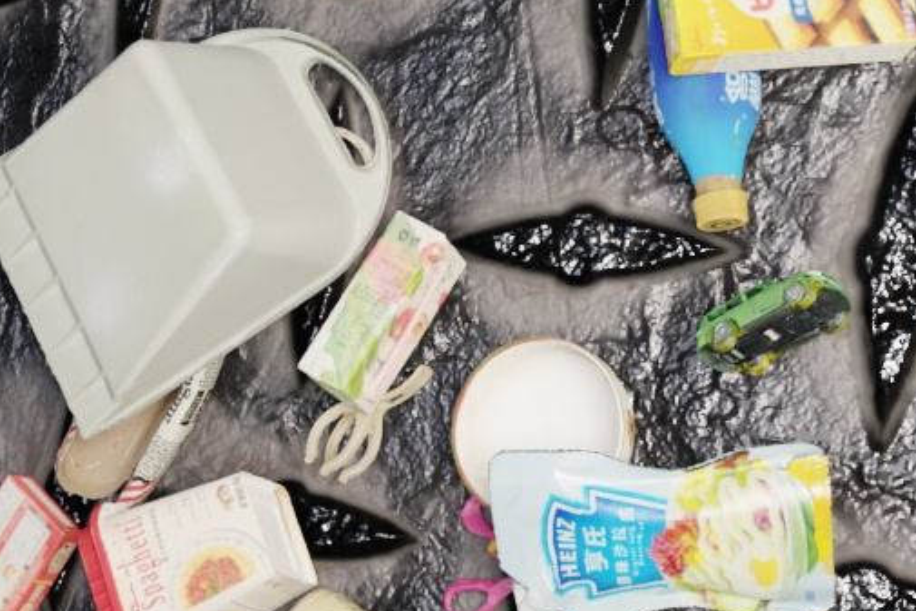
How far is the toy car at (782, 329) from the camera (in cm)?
95.9
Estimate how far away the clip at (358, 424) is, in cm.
110.9
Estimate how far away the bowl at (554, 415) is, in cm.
101.5
